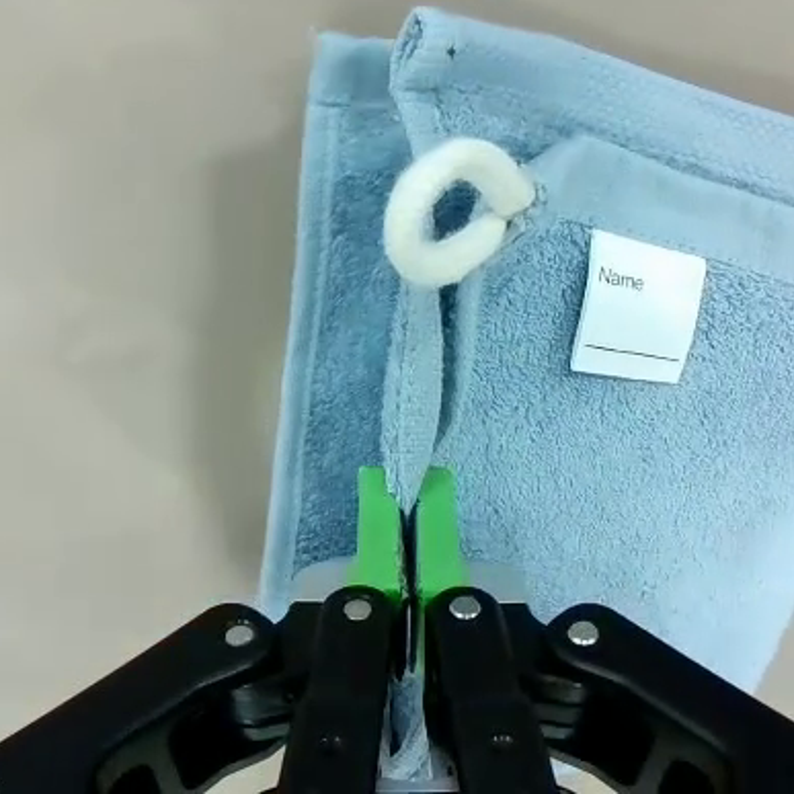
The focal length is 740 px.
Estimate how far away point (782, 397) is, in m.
0.17
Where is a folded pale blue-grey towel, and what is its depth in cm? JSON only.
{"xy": [671, 487], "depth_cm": 17.4}
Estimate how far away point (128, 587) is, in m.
0.21
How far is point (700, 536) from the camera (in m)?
0.18
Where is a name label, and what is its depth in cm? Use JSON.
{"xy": [637, 306], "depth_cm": 15.9}
